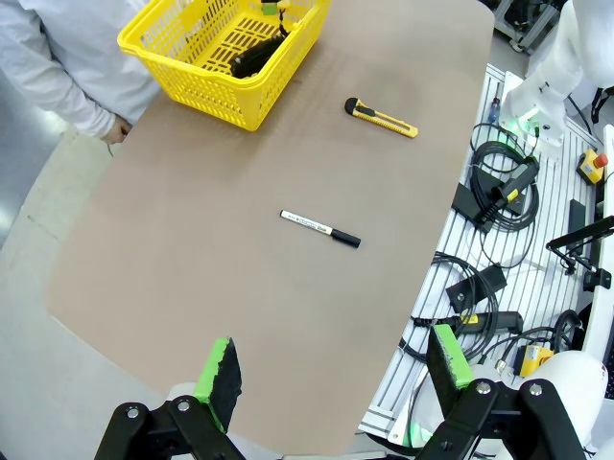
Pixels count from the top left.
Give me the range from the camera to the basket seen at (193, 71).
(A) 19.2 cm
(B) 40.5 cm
(B) 40.5 cm

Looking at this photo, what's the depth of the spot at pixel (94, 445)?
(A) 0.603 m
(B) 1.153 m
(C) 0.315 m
(B) 1.153 m

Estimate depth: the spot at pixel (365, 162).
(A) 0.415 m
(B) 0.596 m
(B) 0.596 m

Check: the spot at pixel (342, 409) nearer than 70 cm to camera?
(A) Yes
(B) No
(A) Yes

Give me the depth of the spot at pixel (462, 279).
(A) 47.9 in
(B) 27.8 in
(B) 27.8 in

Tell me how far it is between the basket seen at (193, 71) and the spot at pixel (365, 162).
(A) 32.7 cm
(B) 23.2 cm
(A) 32.7 cm

